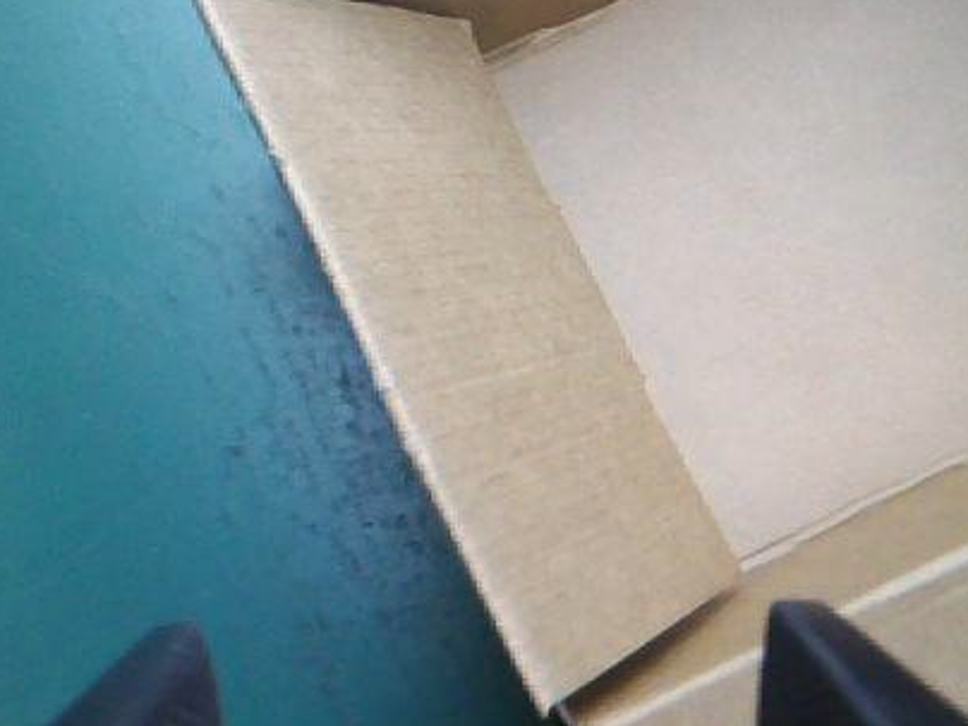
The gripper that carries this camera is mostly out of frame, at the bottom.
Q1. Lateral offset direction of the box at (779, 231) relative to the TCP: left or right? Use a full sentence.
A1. In this image, the box at (779, 231) sits on the gripper's right.

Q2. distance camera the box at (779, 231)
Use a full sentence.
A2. From where the picture was taken, the box at (779, 231) is about 0.370 m away.

